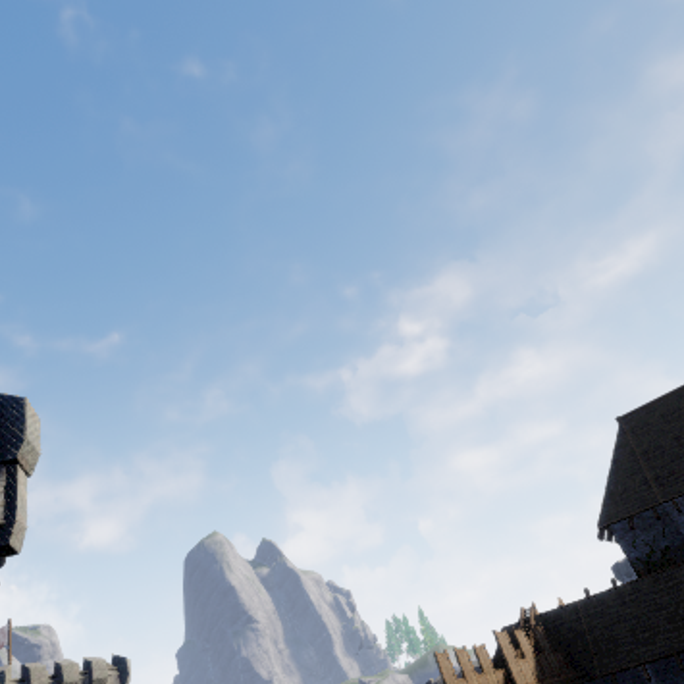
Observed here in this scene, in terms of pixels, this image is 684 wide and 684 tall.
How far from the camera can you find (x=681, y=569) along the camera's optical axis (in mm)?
33480

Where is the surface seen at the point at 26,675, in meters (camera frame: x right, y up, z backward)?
(-22.85, -23.26, -43.80)

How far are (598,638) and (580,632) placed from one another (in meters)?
0.92

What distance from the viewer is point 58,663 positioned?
46025mm

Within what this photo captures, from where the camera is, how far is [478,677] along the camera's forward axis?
32.2m

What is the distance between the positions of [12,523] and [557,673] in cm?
2635

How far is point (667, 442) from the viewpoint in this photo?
123 feet

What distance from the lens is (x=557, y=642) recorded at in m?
35.1

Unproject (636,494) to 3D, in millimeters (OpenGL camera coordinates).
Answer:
(15176, -7692, -36689)

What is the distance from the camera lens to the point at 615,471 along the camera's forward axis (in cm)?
3855

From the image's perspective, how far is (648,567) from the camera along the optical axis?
3571 centimetres

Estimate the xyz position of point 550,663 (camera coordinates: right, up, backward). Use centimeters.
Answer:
(891, -1421, -3144)

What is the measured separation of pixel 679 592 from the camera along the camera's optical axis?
108ft

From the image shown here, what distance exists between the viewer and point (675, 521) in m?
35.3
